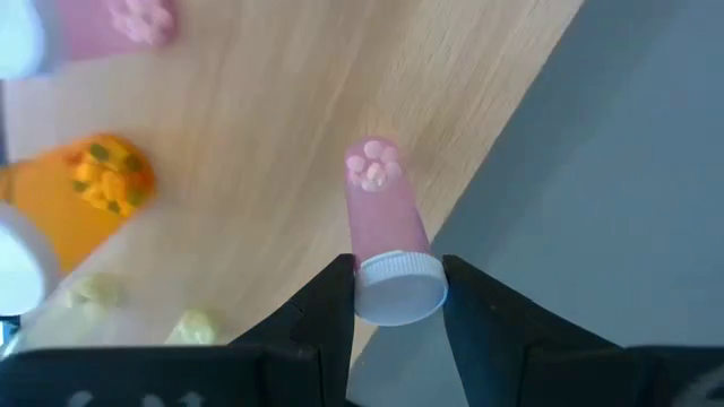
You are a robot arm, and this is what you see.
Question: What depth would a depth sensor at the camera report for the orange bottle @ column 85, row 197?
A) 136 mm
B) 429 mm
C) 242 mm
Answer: A)

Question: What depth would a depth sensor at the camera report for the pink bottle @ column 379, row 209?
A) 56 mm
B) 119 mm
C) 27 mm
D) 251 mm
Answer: B)

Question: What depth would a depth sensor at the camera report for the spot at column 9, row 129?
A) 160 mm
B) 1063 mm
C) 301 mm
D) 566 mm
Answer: A)

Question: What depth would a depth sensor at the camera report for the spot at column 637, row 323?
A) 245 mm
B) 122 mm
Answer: A)

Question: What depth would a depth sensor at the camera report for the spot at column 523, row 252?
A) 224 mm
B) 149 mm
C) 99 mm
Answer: A)

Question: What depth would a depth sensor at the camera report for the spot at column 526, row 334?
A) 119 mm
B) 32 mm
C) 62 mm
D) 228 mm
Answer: C)

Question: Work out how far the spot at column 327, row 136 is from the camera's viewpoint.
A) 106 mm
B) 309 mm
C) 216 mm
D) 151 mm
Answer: D)

